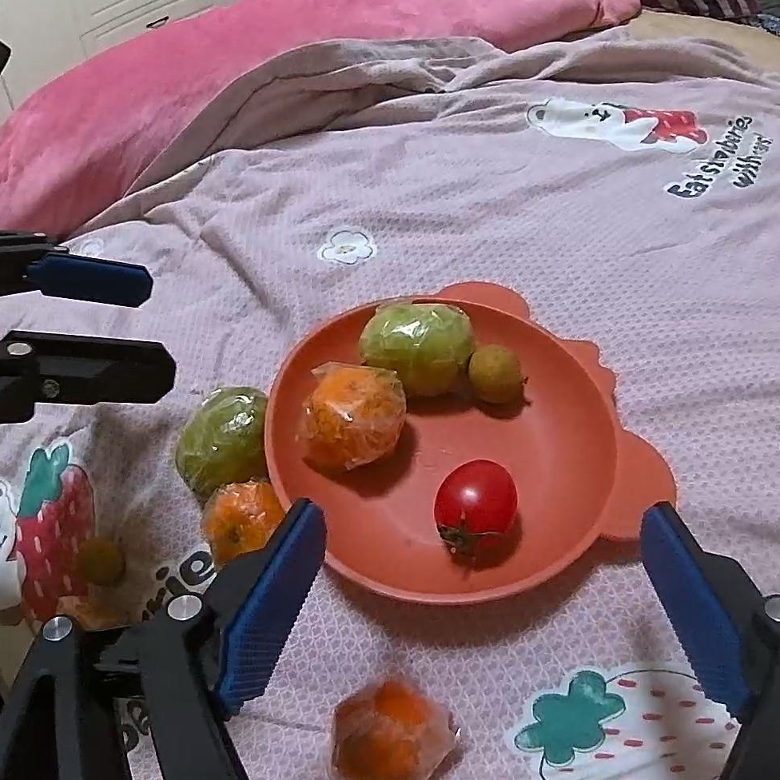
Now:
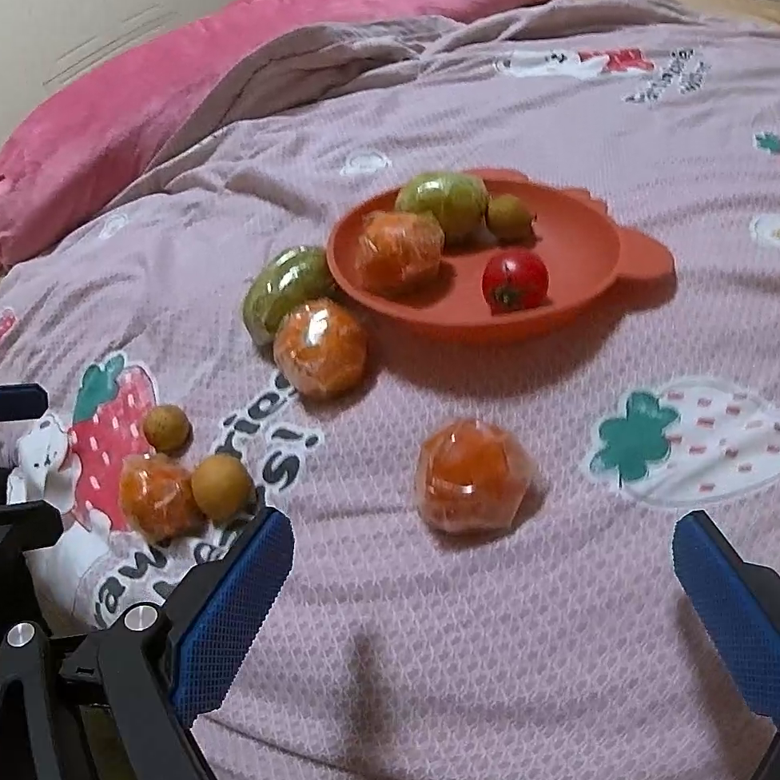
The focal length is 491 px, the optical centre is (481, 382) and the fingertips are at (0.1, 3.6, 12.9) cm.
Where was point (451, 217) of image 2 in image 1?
[421, 375]
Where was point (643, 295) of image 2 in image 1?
[626, 549]
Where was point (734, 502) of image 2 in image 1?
out of view
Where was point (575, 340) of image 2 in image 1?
[531, 600]
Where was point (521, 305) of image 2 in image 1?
[474, 553]
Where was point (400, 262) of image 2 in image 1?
[345, 452]
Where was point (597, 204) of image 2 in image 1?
[604, 377]
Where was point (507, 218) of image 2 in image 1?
[492, 381]
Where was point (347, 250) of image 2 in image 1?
[287, 415]
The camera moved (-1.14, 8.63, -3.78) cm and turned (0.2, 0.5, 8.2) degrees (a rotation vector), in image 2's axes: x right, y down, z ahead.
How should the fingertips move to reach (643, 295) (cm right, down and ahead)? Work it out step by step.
Match in image 1: (626, 549)
Lens distortion: noticeable, but triangulation still works here
Without the rotation = (626, 549) rotated by (-0.2, -0.5, -8.2) degrees = (644, 528)
Parallax in y = 528 - 295 = 233 px
Pixels from centre = 528 - 382 = 146 px
Depth = (focal length * move down - pixels from centre * move ahead) / parallax = (491 * 8.63 - 146 * (-3.78)) / 233 = (4237.33 - (-551.88)) / 233 = 4789.21 / 233 = 20.6 cm
Right of the camera ≈ 7.1 cm
Down from the camera ≈ -3.8 cm
Offset = (right, down, depth) - fingertips = (7.1, -3.8, 20.6) - (0.1, 3.6, 12.9) = (7.0, -7.4, 7.7) cm
Between the fingers? no
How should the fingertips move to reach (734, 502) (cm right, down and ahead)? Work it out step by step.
Match in image 1: out of view, so can't triangulate
Estimated depth ≈ 14.5 cm
Right of the camera ≈ 8.4 cm
Down from the camera ≈ 4.0 cm
Offset = (right, down, depth) - fingertips = (8.4, 4.0, 14.5) - (0.1, 3.6, 12.9) = (8.3, 0.4, 1.6) cm
Between the fingers? no
